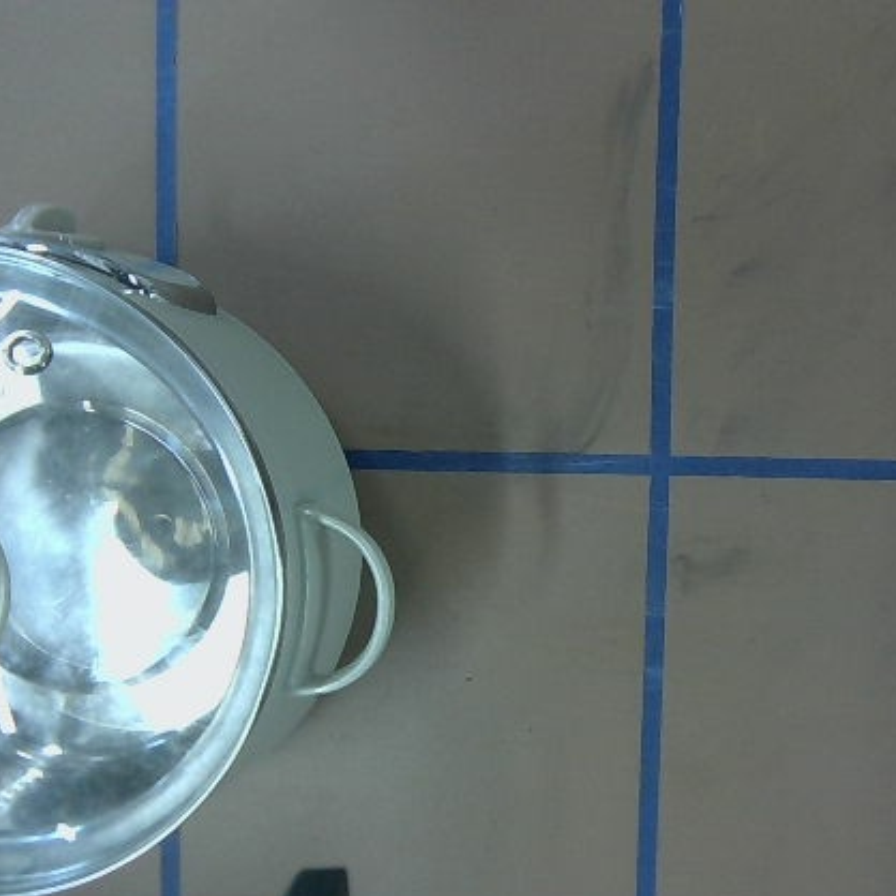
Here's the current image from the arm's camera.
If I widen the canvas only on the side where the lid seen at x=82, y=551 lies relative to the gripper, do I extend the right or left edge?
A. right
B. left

B.

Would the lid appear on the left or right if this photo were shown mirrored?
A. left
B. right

B.

